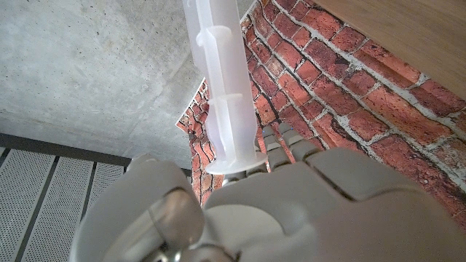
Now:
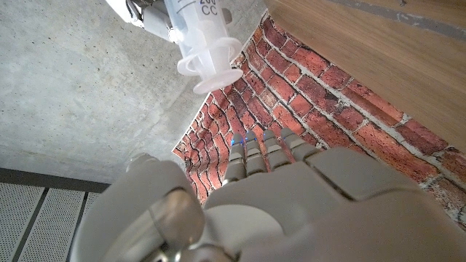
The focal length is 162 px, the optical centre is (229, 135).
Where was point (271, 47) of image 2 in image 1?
[280, 11]
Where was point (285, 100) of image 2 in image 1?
[292, 67]
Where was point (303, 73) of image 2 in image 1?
[313, 36]
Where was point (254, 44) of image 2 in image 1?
[261, 7]
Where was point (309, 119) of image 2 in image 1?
[317, 86]
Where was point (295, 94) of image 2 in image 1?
[303, 61]
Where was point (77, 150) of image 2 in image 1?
[83, 120]
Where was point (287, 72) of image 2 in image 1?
[295, 37]
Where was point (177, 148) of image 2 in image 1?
[180, 122]
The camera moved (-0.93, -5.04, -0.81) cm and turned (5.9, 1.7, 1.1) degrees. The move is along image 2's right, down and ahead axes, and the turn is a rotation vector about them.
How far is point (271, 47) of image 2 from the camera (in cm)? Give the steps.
Match in image 1: (280, 11)
Lens distortion: small, but non-square pixels can throw off triangulation
Depth ≈ 84.2 cm
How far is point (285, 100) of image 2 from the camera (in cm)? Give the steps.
Match in image 1: (292, 67)
Lens distortion: small, but non-square pixels can throw off triangulation
Depth ≈ 69.3 cm
